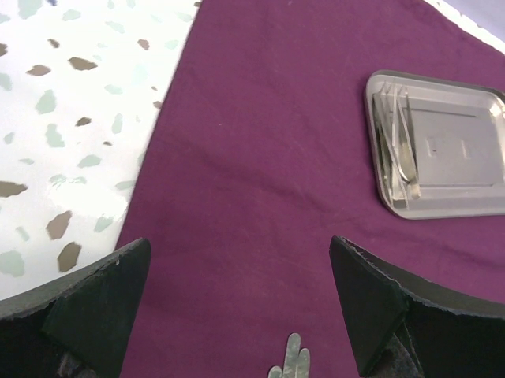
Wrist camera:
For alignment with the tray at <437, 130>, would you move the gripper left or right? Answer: Right.
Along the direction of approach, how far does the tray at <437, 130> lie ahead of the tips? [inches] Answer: 8.1 in.
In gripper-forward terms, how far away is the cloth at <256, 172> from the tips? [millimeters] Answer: 108 mm.
